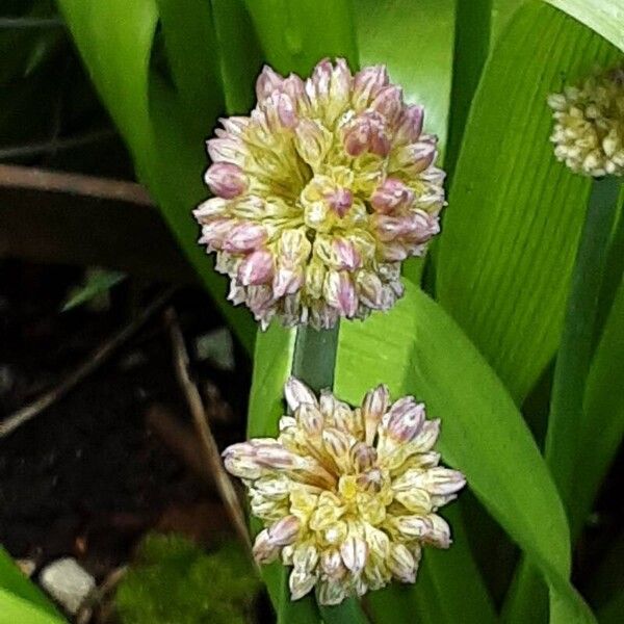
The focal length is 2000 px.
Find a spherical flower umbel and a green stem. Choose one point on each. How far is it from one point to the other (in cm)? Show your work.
Spherical flower umbel: at (321, 195), depth ≈ 27.3 cm
Green stem: at (319, 379), depth ≈ 28.8 cm
Offset in the image plane ≈ 2.6 cm
Depth offset = 28.8 − 27.3 = 1.5 cm
Straight-line distance = √(offset in the image plane² + depth offset²) = √(2.6² + 1.5²) = 3.0 cm
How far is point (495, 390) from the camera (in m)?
0.395
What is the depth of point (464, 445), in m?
0.375
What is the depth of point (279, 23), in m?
0.417
